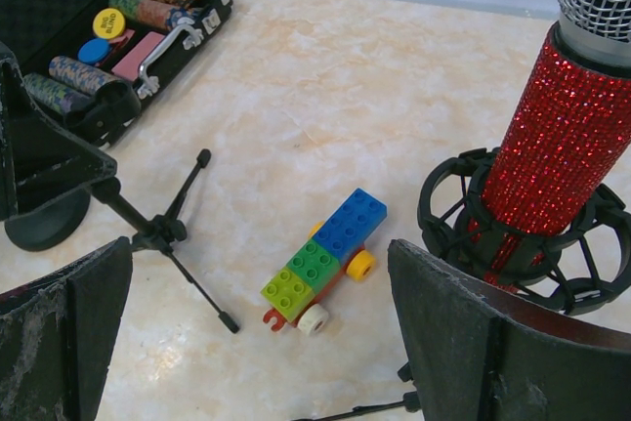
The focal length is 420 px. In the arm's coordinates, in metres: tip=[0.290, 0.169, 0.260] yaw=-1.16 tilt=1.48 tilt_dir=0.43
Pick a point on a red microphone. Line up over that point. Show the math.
Red microphone: pixel (569, 138)
Going straight down, the gripper lands at: (335, 381)
Offset right in the image ≈ 0.110 m
Offset up in the image ≈ 0.028 m
Image right, in the arm's axes = (cos(yaw), sin(yaw)) = (cos(-1.16), sin(-1.16)) = (0.399, -0.917)
Image up, in the arm's axes = (-sin(yaw), cos(yaw)) = (0.917, 0.399)
Move = offset right * image right + offset up * image up = 0.110 * (0.399, -0.917) + 0.028 * (0.917, 0.399) = (0.070, -0.090) m
Target = tip + move = (0.290, 0.169) + (0.070, -0.090) = (0.360, 0.079) m
Length of the move = sqrt(0.070^2 + (-0.090)^2) = 0.114 m
Lined up already (within 0.02 m)? 0.114 >= 0.02, so no
